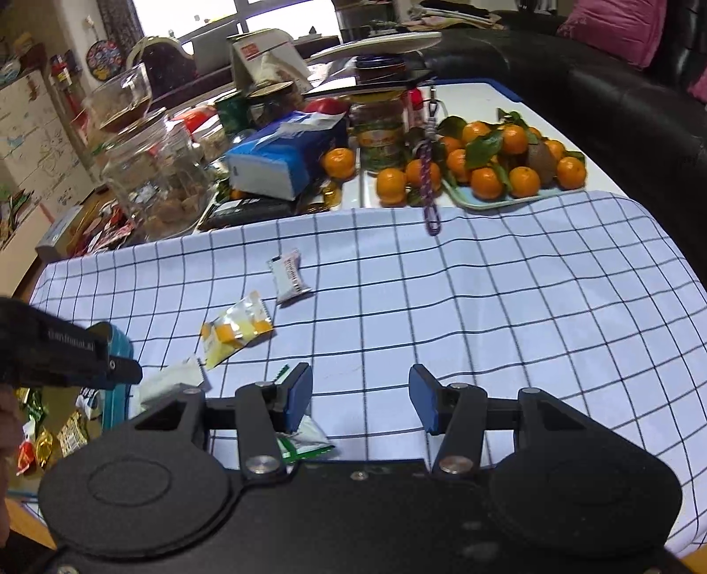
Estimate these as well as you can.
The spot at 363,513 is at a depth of 45 mm.
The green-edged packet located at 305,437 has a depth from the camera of 209 mm.
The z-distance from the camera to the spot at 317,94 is 367 mm.
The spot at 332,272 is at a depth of 327 mm.
